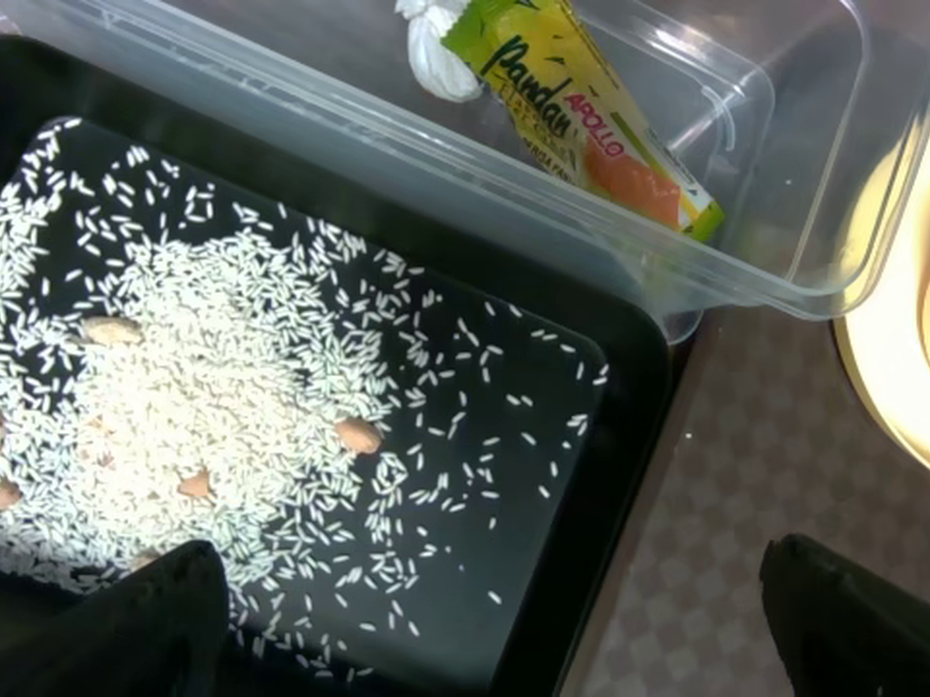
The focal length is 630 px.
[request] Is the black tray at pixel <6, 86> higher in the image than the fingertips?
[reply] yes
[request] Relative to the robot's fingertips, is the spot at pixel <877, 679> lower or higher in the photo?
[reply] lower
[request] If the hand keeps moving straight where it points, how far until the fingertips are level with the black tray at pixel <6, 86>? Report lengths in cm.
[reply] 16.8 centimeters
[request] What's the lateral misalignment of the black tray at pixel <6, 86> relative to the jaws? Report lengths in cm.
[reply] 17.1 centimeters left
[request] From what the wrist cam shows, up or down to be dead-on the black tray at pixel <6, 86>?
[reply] up
